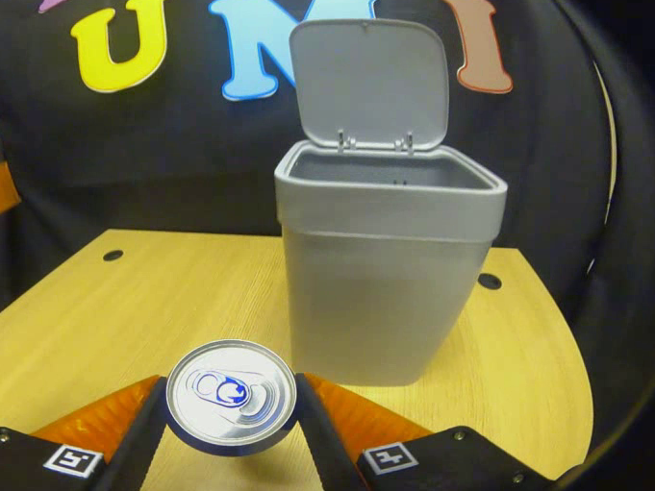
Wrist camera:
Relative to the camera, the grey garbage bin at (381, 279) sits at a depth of 269 mm.
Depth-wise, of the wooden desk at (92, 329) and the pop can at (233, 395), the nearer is the pop can.
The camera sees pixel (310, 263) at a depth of 269 mm.
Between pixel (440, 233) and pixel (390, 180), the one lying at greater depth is pixel (390, 180).
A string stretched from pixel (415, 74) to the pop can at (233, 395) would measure 402 mm.
